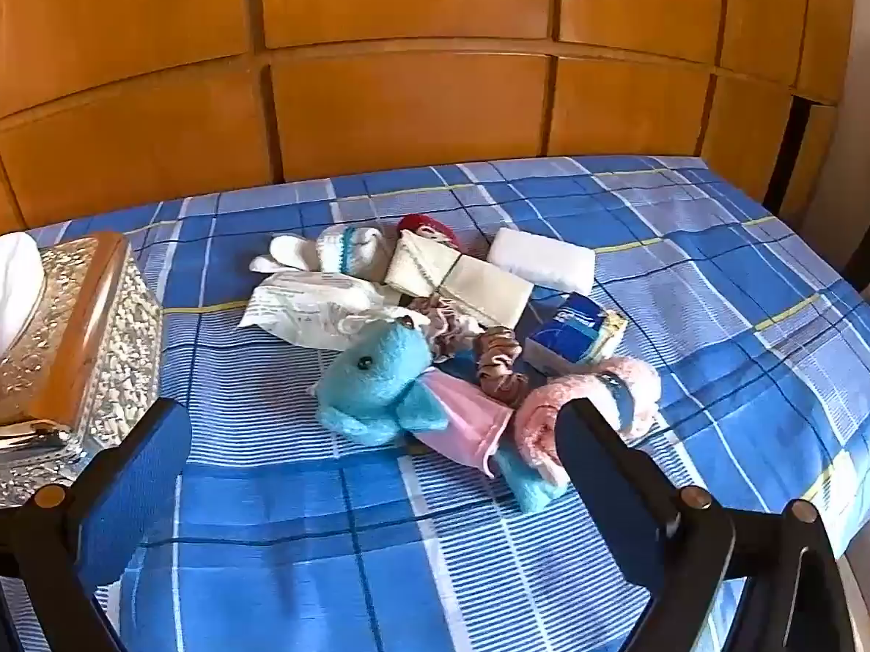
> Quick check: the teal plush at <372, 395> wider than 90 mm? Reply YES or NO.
NO
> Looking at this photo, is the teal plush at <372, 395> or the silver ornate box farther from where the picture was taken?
teal plush
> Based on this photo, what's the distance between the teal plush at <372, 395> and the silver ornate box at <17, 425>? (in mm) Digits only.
175
